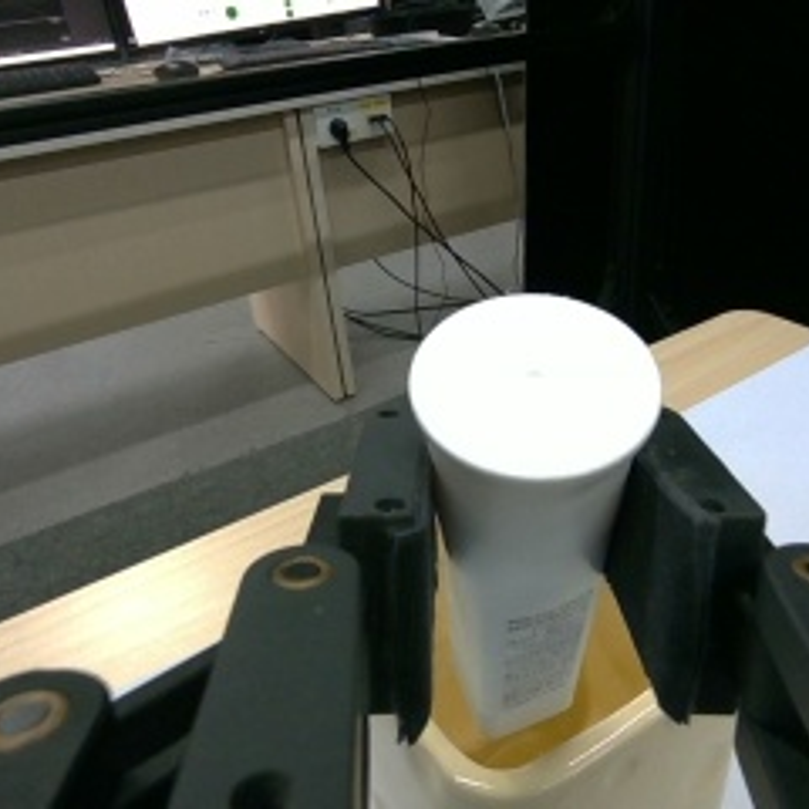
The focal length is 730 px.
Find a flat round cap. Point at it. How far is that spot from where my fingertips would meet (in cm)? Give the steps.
Where the fingertips would meet: at (519, 453), depth ~ 11.4 cm
Flat round cap: at (534, 385), depth ~ 8.4 cm
Forward = object depth - fingertip depth = 8.4 - 11.4 = -3.0 cm
Right of the fingertips ~ -0.1 cm
Down from the fingertips ~ -1.0 cm
Straight-line distance = sqrt(forward**2 + right**2 + down**2) = sqrt((-3.0)**2 + (-0.1)**2 + (-1.0)**2) = 3.2 cm
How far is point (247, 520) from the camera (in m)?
0.41
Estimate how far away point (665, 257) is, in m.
1.41
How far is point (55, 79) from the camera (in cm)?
139.9
